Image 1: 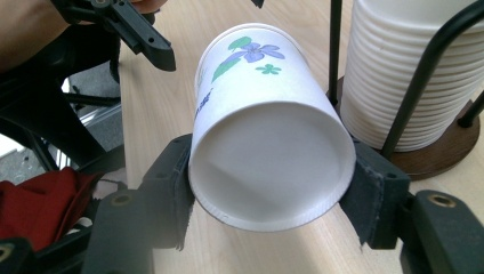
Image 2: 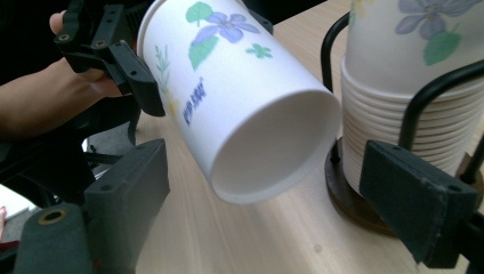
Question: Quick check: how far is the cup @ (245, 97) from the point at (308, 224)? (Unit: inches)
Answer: approximately 6.2 in

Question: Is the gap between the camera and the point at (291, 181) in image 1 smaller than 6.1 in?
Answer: yes

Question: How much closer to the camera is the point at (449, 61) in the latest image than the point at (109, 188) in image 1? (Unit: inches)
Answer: 9.7 in

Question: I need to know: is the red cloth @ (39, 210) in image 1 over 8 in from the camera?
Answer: yes

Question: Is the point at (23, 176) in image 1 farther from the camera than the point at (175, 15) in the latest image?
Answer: yes

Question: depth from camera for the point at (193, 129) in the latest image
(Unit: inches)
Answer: approximately 3.4 in

